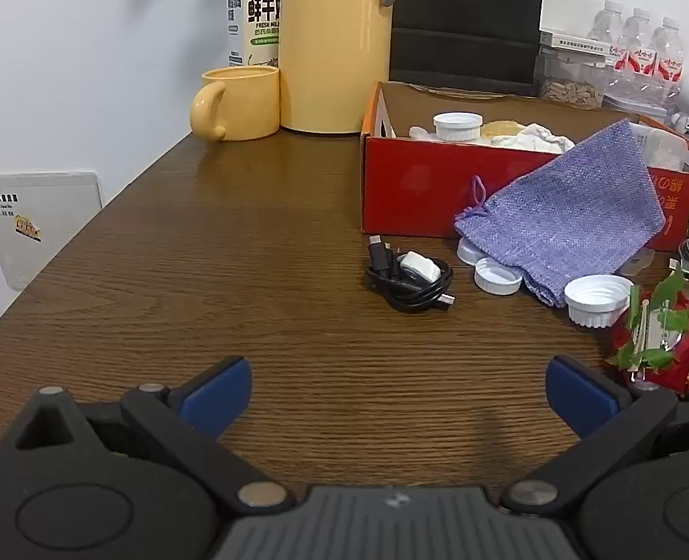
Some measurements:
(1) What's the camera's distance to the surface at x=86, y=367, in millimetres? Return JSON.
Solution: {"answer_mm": 211}
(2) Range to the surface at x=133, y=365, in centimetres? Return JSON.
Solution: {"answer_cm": 22}
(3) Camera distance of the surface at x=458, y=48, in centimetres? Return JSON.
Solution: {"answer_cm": 59}
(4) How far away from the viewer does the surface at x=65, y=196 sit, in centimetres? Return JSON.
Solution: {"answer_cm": 89}
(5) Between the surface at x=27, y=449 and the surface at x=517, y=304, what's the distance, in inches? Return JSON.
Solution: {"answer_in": 10}
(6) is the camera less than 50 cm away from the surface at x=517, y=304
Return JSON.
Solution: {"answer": true}
